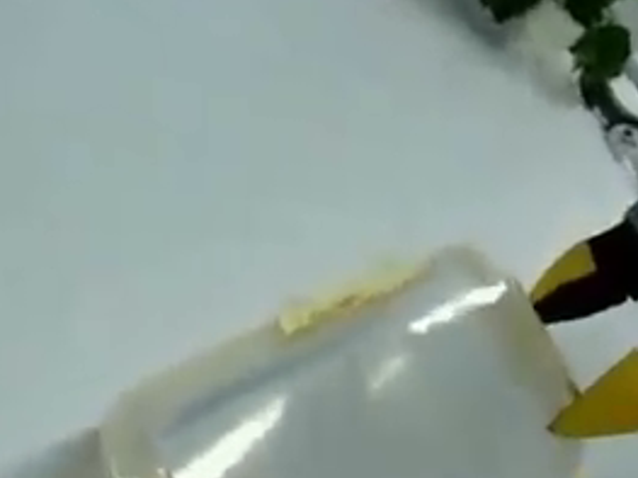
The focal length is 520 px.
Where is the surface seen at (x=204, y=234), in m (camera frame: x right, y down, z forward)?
(-0.052, -0.003, 0.231)

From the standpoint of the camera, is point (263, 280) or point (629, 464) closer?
point (263, 280)

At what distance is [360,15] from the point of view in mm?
464

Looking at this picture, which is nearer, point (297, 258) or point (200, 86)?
point (297, 258)

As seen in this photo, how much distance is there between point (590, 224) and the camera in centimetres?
49.8

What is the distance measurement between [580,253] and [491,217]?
17.4 centimetres

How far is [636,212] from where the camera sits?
196mm

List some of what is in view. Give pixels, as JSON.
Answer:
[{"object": "clear plastic food container", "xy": [338, 459]}]

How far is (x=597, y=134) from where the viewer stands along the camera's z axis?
73.5 centimetres

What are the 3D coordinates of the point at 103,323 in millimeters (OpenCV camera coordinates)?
(-82, 31, 182)

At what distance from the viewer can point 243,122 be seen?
0.942 ft

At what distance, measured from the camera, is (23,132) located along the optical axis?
0.685 feet

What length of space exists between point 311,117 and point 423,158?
3.67 inches

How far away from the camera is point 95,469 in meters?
0.151

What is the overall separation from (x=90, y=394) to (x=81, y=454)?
0.023 meters

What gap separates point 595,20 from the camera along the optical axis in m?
0.591

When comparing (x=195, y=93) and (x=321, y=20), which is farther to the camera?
(x=321, y=20)

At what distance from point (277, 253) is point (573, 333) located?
257 mm
